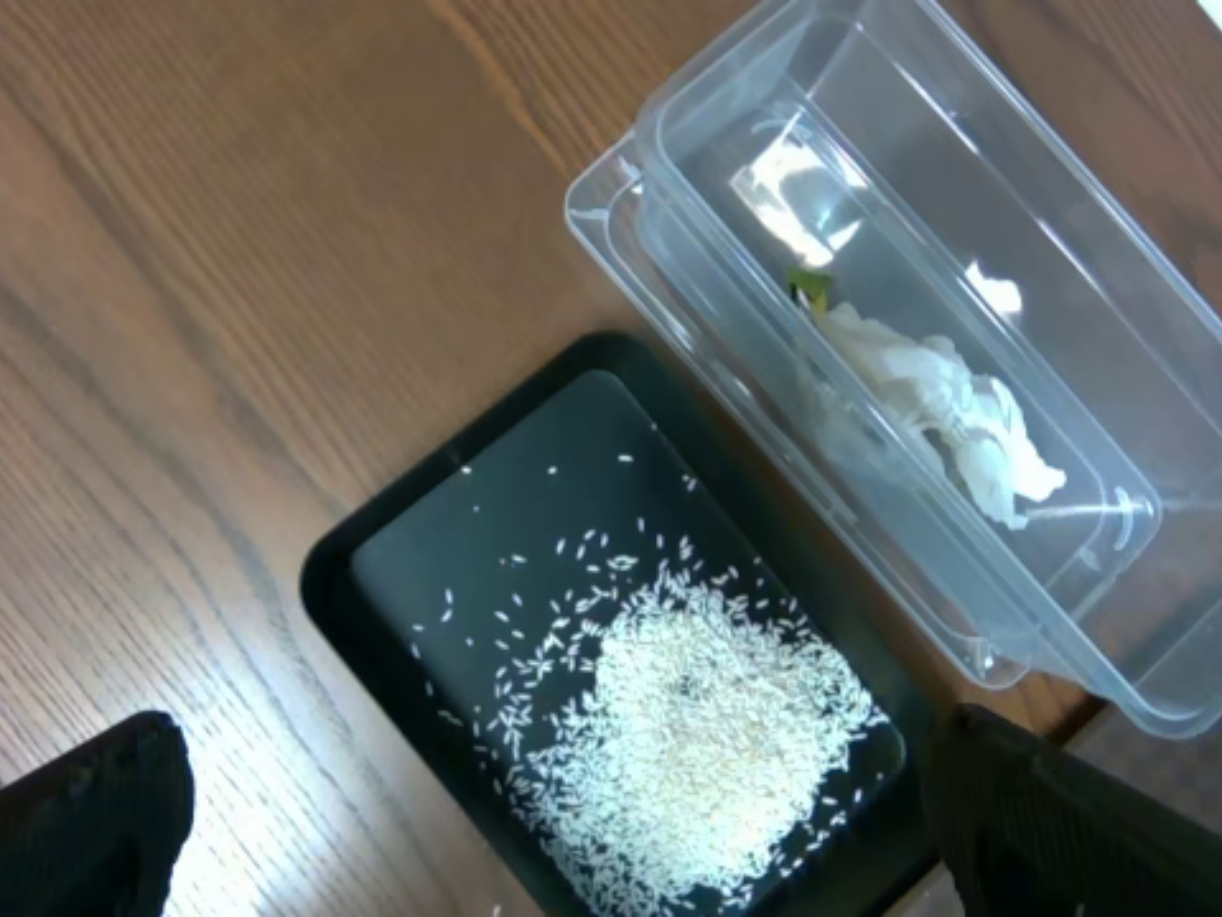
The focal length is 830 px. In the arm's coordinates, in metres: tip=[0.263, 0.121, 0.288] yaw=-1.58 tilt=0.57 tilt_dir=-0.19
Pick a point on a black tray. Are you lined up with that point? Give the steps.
Black tray: at (591, 454)
Spot straight below the gripper: (471, 598)
Gap right in the picture: about 0.055 m
Gap up in the picture: about 0.070 m
Picture right, in the arm's axes = (cos(yaw), sin(yaw)) = (cos(-1.58), sin(-1.58)) = (-0.009, -1.000)
Picture up, in the arm's axes = (-sin(yaw), cos(yaw)) = (1.000, -0.009)
Move = gap right * picture right + gap up * picture up = 0.055 * (-0.009, -1.000) + 0.070 * (1.000, -0.009) = (0.070, -0.056) m
Goal = tip + move = (0.263, 0.121) + (0.070, -0.056) = (0.333, 0.065) m
Length of the move = sqrt(0.070^2 + (-0.056)^2) = 0.090 m
Lined up (within 0.02 m)? 0.090 >= 0.02, so no
